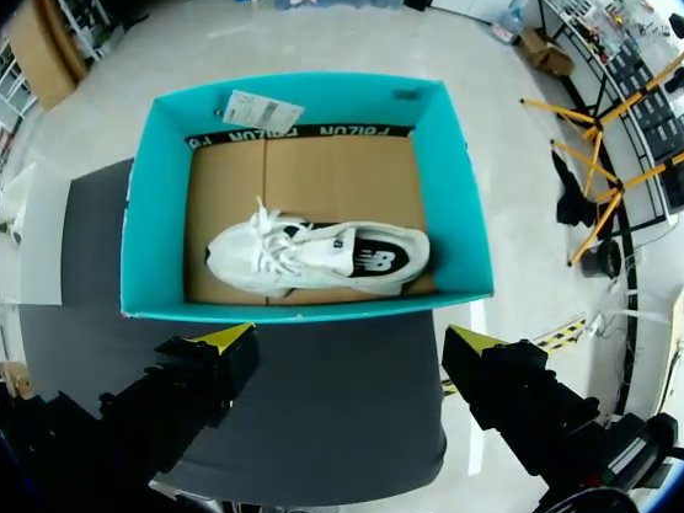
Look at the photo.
Looking at this photo, what's the depth of the white paper tag at x=263, y=108?
=> 31.6 centimetres.
Checking: how far is the spot at x=425, y=119 from my camera right now?
=> 34.6 centimetres.
the spot at x=464, y=67 or the spot at x=171, y=294 nearer to camera
=> The spot at x=171, y=294.
i need the depth for the spot at x=372, y=43
=> 139.4 centimetres.
Would the spot at x=459, y=62 be farther from the viewpoint than the spot at x=187, y=150? True or false?
=> True.
